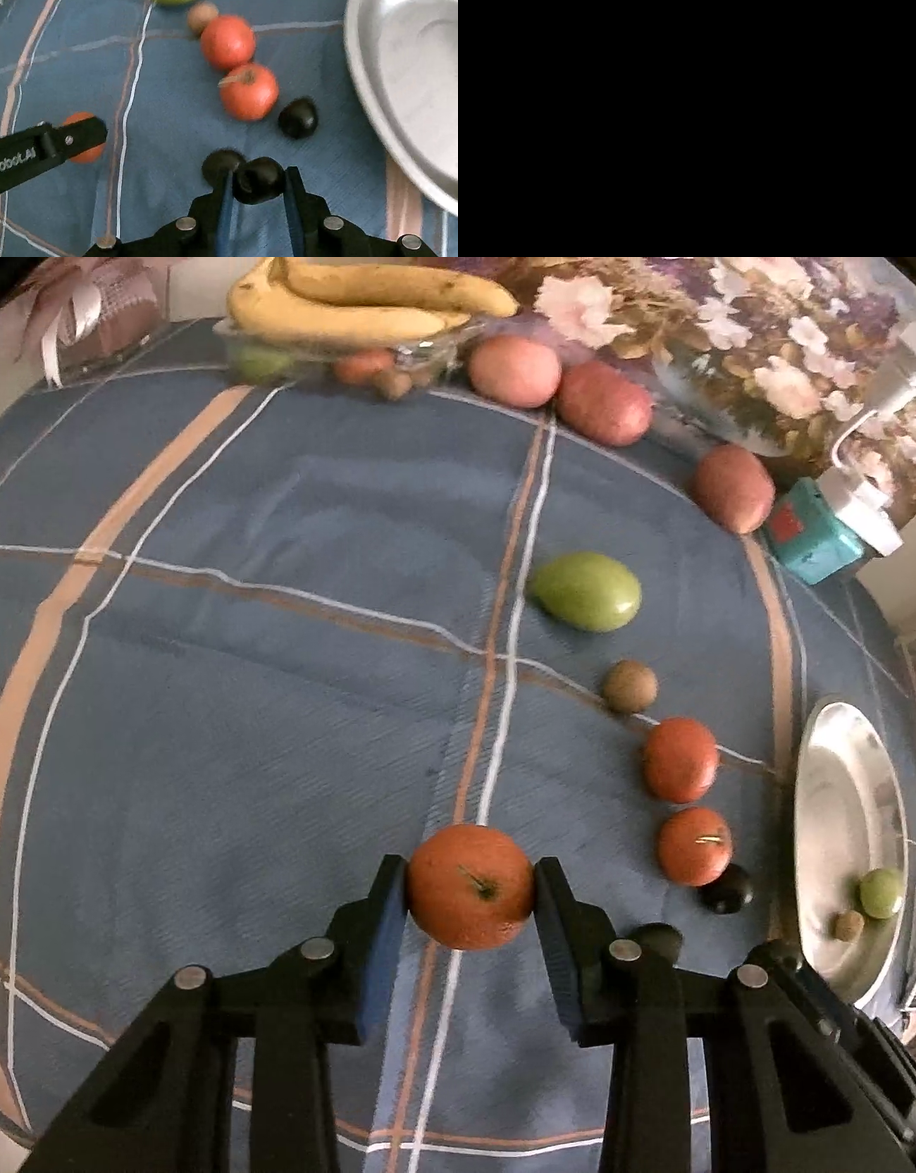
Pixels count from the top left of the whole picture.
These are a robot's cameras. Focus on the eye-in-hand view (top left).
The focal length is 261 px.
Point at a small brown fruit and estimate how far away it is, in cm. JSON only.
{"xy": [202, 17], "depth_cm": 19.1}
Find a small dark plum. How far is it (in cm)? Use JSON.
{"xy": [259, 180], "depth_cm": 10.9}
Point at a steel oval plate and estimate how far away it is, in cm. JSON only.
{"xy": [418, 54], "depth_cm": 17.1}
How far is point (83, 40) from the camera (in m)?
0.232
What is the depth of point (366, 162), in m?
0.153
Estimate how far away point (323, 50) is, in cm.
18.3
